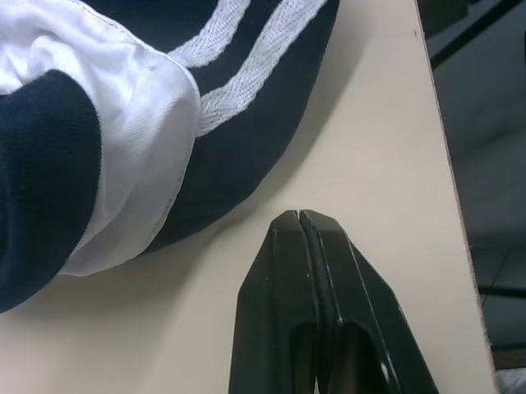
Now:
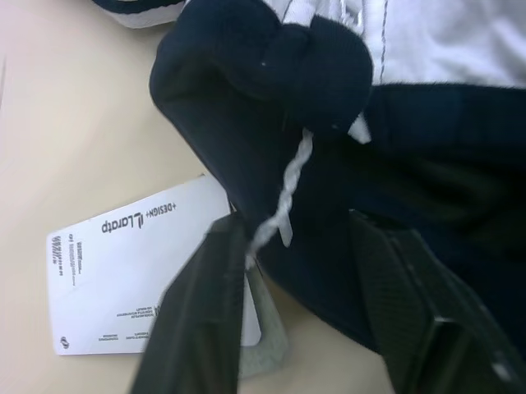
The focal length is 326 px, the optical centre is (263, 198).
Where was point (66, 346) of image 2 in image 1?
out of view
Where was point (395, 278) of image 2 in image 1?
on the gripper
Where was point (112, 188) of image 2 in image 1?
out of view
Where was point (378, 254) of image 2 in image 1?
on the gripper
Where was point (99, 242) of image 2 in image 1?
out of view
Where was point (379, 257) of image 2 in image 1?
on the gripper
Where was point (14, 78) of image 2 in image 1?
out of view
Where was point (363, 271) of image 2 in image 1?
on the gripper
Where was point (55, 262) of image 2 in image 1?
out of view
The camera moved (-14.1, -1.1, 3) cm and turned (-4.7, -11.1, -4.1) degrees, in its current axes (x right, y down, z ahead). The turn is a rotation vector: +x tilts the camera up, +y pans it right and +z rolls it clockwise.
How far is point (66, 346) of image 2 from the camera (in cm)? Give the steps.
In image 1: out of view, so can't triangulate
Estimated depth ~ 15.0 cm
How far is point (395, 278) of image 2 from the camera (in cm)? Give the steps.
In image 1: it moves with the camera, so can't triangulate
Estimated depth ~ 6.8 cm
